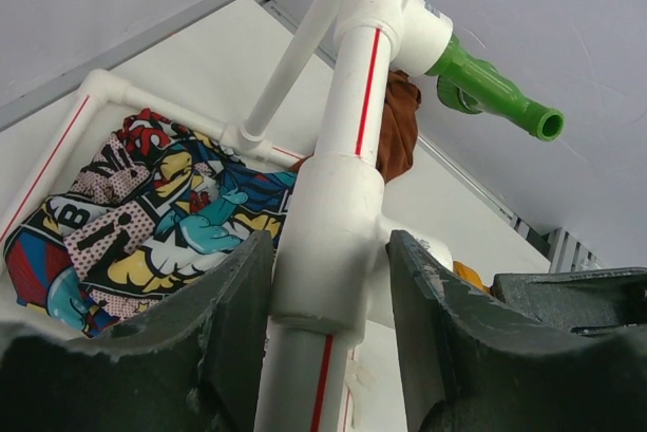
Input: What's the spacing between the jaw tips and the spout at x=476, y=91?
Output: 16.6 cm
